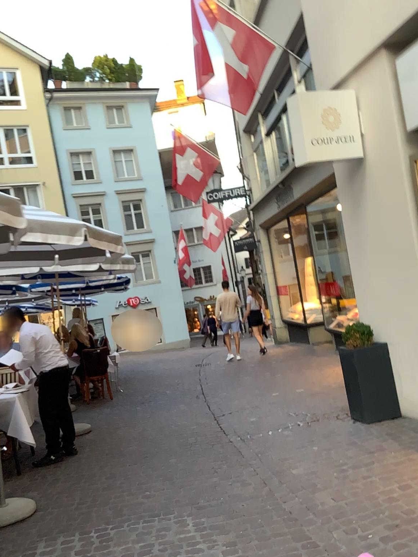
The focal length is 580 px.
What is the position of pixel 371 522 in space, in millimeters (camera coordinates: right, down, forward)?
(913, 1377, 3228)

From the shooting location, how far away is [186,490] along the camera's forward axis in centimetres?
425

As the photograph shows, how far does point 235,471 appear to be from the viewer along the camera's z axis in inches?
178

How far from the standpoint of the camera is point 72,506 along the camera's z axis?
168 inches

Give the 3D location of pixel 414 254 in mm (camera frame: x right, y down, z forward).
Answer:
(1633, -192, 4577)

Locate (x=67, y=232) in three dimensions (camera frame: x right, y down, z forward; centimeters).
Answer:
(-92, -30, 382)

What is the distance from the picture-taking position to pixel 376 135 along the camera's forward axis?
16.3ft

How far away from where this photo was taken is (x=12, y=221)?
2.52m

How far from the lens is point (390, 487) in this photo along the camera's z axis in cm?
367

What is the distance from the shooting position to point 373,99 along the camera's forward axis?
498 centimetres

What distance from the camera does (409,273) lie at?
15.4ft

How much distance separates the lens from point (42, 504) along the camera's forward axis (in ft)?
14.6
